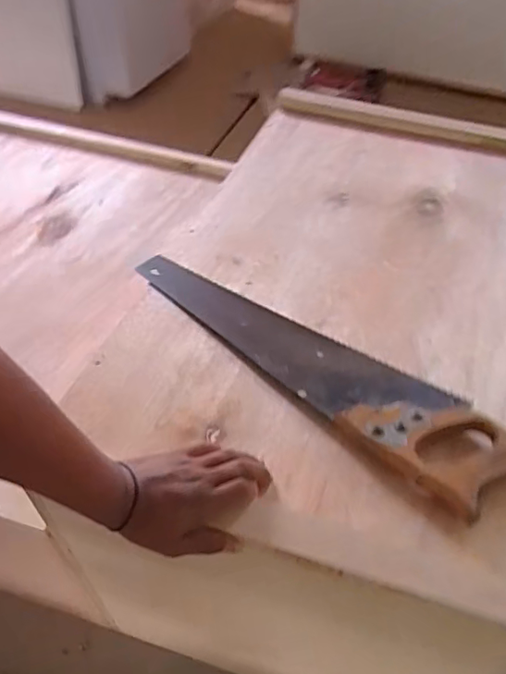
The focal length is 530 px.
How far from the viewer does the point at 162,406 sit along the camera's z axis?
22.63 inches

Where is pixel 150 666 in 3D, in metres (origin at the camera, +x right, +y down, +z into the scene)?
(-0.181, 0.570, 0.827)

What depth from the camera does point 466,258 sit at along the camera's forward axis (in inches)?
30.62

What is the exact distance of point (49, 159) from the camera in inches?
50.48

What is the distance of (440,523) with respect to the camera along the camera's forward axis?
47.2cm

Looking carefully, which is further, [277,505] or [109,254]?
[109,254]

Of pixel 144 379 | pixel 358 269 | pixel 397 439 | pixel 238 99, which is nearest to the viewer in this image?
pixel 397 439

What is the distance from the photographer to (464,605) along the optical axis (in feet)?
1.302

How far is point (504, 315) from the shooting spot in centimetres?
70.2

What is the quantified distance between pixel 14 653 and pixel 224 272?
29.01 inches

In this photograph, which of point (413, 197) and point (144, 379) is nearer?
point (144, 379)

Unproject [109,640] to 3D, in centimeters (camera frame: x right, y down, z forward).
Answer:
(-25.8, 53.8, 85.8)

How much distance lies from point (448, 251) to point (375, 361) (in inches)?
10.07

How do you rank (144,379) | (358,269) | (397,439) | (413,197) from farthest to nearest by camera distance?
1. (413,197)
2. (358,269)
3. (144,379)
4. (397,439)

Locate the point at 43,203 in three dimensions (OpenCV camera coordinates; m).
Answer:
(-0.420, -0.249, 1.163)

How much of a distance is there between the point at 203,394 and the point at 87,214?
2.203ft

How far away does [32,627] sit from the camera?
0.865 meters

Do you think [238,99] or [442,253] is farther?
[238,99]

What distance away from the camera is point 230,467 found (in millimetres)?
468

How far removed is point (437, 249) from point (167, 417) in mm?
459

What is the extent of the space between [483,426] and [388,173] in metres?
0.551

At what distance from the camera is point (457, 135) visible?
1047 mm

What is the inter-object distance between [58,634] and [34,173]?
948 millimetres
